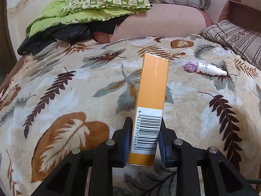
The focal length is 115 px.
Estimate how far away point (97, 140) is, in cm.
14.3
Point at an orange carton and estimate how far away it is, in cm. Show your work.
Pixel: (151, 108)
Edge pixels: (135, 108), (162, 112)
Span in pixels = √((162 - 135)² + (112 - 108)²) = 27 px
Real span ≈ 2.3 cm
Distance from the camera = focal length × real span / span in pixels = 115 × 2.3 / 27 = 9.8 cm
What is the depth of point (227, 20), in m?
0.580
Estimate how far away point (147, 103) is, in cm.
9.5
